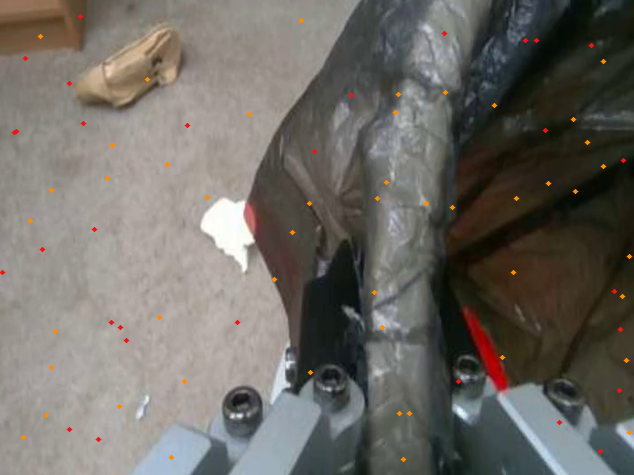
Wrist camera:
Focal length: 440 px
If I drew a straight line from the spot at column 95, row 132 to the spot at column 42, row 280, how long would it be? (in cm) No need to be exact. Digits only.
24
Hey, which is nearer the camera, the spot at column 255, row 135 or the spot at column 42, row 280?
spot at column 42, row 280
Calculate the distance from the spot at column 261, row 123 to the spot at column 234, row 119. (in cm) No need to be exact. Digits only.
5
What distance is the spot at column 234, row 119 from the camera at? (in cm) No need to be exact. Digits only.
80
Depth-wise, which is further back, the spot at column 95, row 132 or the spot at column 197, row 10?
spot at column 197, row 10
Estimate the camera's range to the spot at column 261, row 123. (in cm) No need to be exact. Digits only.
80
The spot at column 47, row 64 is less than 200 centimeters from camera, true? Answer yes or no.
yes
